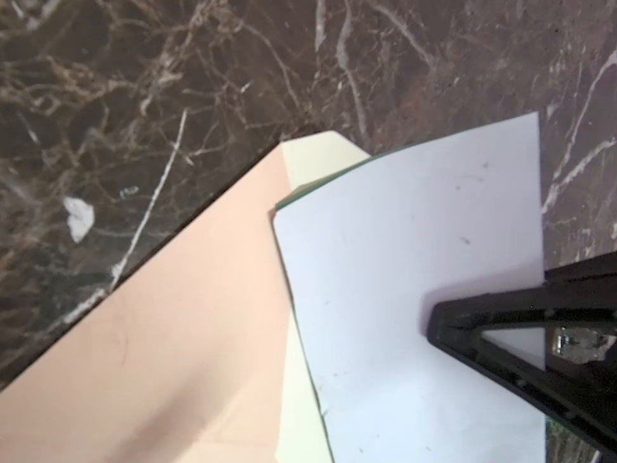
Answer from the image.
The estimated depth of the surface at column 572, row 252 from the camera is two hundred ninety-four millimetres.
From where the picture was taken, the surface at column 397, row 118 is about one hundred sixty-four millimetres away.
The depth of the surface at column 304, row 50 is one hundred thirty millimetres.
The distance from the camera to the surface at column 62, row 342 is eighty millimetres.
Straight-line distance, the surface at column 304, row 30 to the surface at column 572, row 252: two hundred thirty-one millimetres.
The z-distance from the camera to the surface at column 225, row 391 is one hundred twelve millimetres.
